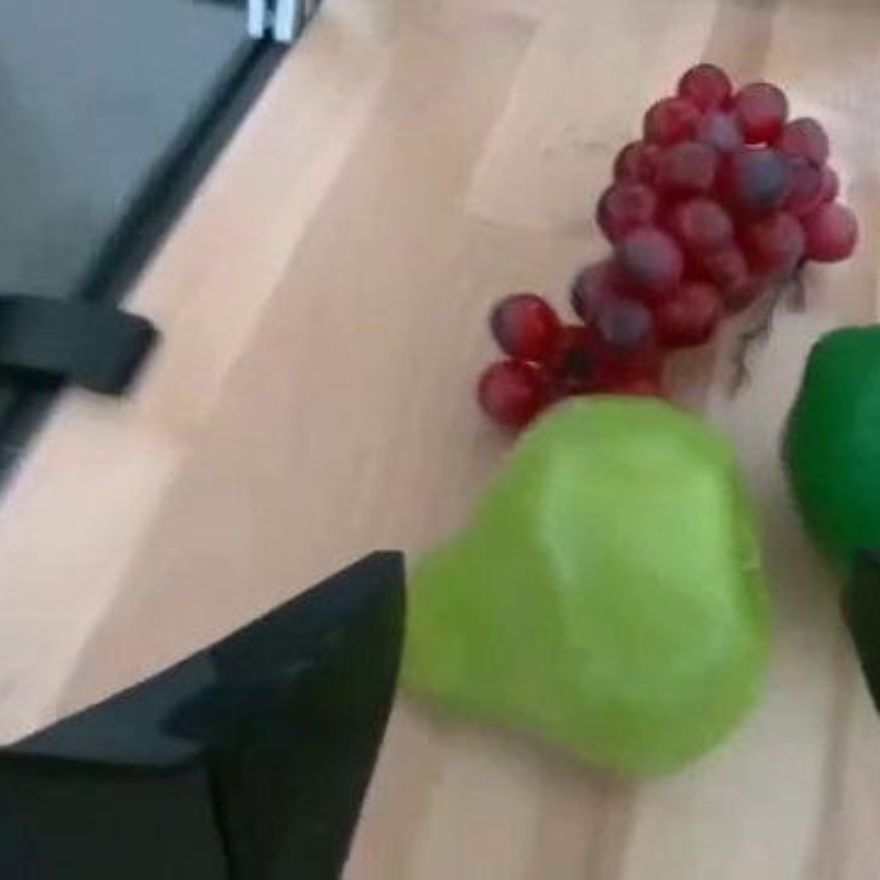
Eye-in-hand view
**If something struck the green pear at (595,575) on its right as seen in the photo, would the green pear at (595,575) move toward the middle or the edge of the frame?**
the middle

**If this image were projected onto a see-through screen, is the green pear at (595,575) on the right or left for viewers behind the screen?**
left

